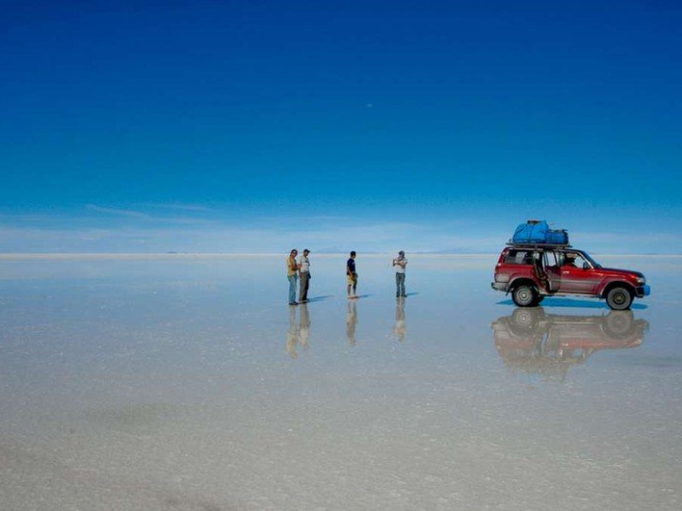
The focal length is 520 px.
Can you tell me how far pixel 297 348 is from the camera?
32.5 ft

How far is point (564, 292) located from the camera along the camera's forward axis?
1730 centimetres

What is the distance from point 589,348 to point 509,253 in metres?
8.24

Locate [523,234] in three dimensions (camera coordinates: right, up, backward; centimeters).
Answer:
(624, 72, -1780)

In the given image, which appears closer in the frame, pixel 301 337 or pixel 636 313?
pixel 301 337

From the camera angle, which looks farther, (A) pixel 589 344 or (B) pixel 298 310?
(B) pixel 298 310

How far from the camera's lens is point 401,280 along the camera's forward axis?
19.8 metres

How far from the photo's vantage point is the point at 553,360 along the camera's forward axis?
8912mm

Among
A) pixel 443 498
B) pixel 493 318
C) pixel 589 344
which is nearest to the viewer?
pixel 443 498

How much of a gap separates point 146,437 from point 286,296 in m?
14.7

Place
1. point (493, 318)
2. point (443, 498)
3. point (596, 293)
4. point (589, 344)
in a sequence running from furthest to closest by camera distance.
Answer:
point (596, 293) > point (493, 318) > point (589, 344) > point (443, 498)

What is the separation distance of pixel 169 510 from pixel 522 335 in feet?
30.5

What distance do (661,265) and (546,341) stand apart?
222ft

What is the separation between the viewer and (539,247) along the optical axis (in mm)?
17506

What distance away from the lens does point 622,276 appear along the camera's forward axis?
16666 mm

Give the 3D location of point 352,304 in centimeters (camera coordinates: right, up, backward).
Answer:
(37, -168, -1786)

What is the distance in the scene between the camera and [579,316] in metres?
15.3

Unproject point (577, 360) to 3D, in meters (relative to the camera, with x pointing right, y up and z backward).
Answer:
(4.07, -1.81, -8.94)

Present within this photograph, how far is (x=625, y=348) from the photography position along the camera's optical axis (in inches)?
394

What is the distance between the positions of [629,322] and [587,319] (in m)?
1.18

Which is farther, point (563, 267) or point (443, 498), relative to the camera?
point (563, 267)

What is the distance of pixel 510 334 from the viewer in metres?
11.6

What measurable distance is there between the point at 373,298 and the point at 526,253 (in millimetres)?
5835
